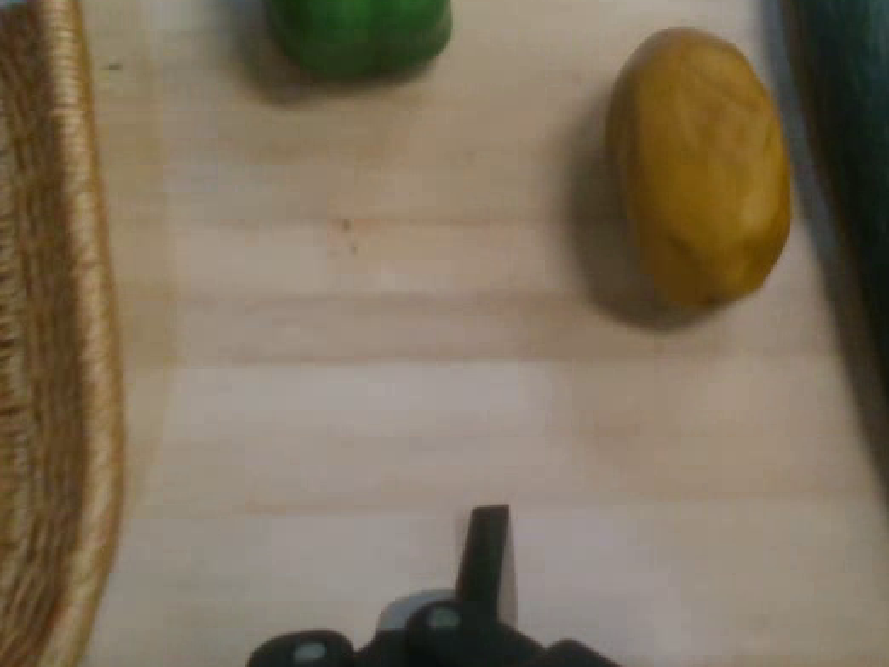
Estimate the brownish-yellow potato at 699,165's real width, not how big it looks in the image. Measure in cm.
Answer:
5 centimeters wide.
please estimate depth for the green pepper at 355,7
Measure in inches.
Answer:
13 inches, roughly.
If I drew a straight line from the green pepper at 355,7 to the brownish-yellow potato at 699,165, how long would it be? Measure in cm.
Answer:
I'd say 12 centimeters.
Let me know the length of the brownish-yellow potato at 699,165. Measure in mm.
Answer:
around 92 millimeters
